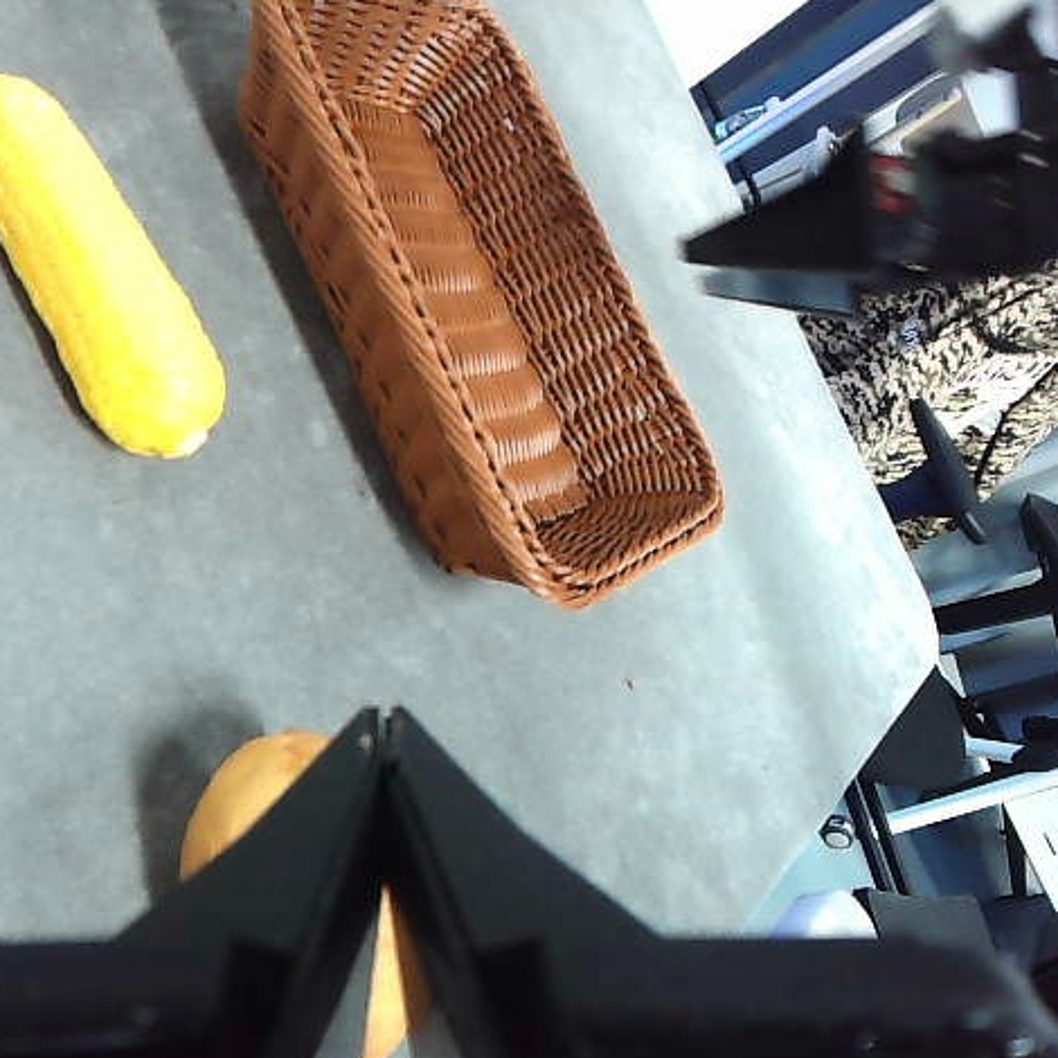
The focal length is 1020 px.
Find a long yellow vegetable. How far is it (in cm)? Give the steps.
Pixel: (136, 352)
Endpoints: (30, 294), (146, 235)
Apparent size = √((146 − 30)² + (294 − 235)²) = 130 px
True size ≈ 4.1 cm
Distance from the camera = focal length × true size ÷ apparent size = 1020 × 4.1 ÷ 130 = 32.2 cm
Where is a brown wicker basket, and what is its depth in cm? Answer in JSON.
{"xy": [536, 426], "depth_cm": 51.1}
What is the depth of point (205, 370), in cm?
32.5
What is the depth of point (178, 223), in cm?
39.9
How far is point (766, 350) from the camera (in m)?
0.826
